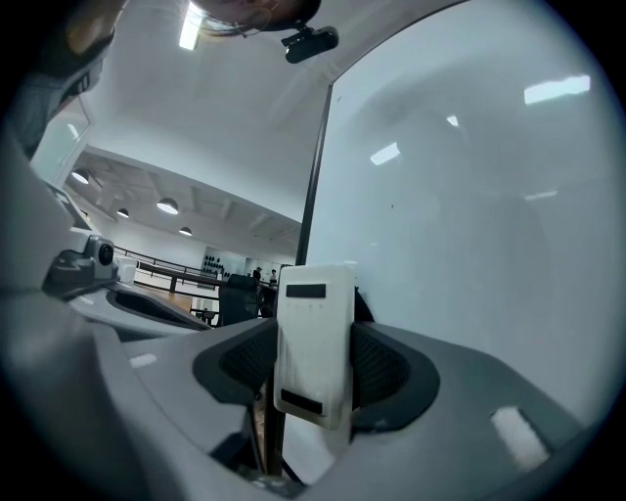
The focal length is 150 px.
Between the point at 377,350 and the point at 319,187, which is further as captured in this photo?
the point at 319,187

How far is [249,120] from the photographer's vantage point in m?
1.682

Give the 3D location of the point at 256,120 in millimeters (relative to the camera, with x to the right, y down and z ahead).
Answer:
(-847, -1862, 1718)

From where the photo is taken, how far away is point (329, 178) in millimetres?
233

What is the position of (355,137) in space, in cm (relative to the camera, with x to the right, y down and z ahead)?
(6.9, -17.8, 20.5)

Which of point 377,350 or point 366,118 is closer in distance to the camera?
point 377,350

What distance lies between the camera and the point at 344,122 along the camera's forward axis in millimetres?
244

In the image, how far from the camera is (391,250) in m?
0.125

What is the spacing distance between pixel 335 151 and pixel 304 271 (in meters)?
0.243

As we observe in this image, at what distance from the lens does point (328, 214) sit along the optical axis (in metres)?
0.210

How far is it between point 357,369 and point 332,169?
0.858 feet

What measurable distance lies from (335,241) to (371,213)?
2.18 inches

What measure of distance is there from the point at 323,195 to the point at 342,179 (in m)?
0.043

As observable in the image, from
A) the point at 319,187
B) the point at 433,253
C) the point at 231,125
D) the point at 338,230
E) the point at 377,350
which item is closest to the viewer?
the point at 377,350

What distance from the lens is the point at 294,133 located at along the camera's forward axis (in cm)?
206.6

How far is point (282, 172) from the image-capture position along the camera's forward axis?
243.5 centimetres

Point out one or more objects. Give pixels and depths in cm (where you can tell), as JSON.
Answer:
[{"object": "whiteboard", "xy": [469, 196]}, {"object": "eraser", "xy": [313, 342], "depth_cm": 8.4}]

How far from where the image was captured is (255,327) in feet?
0.266
